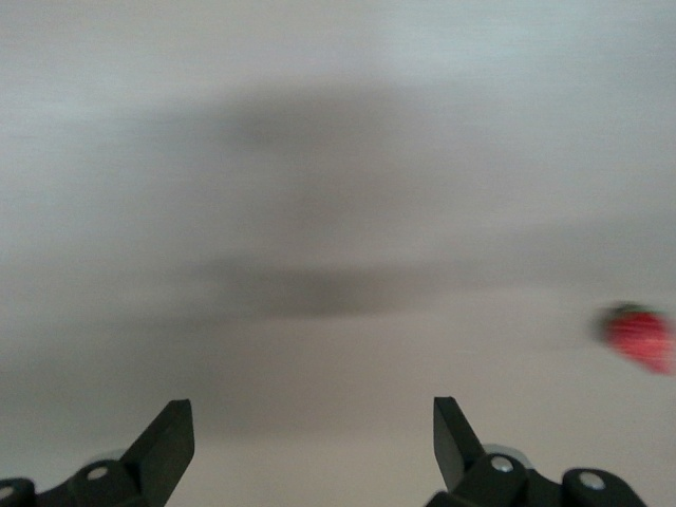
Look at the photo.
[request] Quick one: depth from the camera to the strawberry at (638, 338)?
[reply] 0.233 metres.
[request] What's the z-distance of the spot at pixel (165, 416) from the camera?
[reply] 0.132 metres.
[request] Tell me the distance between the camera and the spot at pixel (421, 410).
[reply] 0.302 metres.
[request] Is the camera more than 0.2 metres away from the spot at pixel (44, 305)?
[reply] Yes.
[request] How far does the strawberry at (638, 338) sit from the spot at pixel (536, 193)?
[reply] 0.103 metres.
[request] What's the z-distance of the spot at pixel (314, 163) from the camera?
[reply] 0.237 metres.
